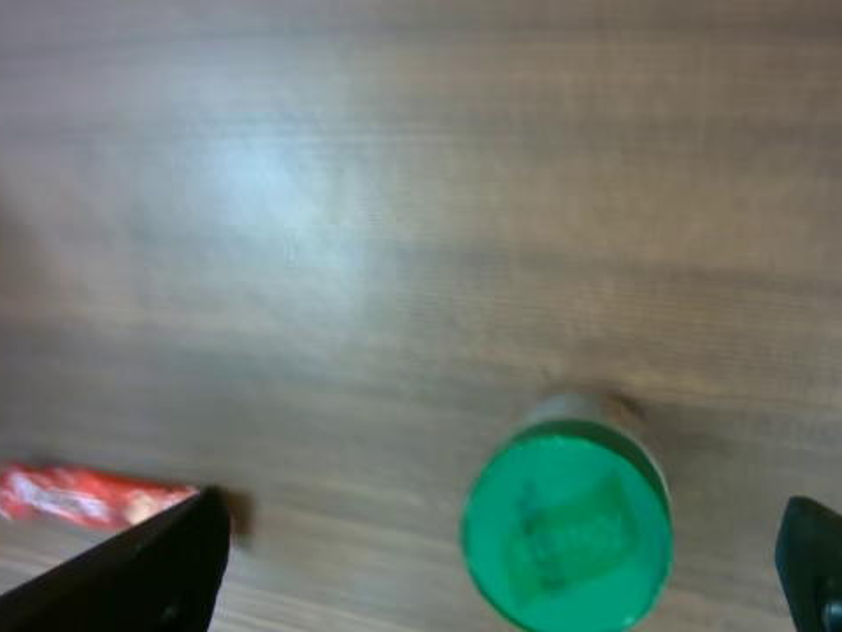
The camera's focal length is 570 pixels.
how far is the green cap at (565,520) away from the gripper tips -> 68 millimetres away.
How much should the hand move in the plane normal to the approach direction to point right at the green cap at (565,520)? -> Shift 17 millimetres to the right and 46 millimetres down.
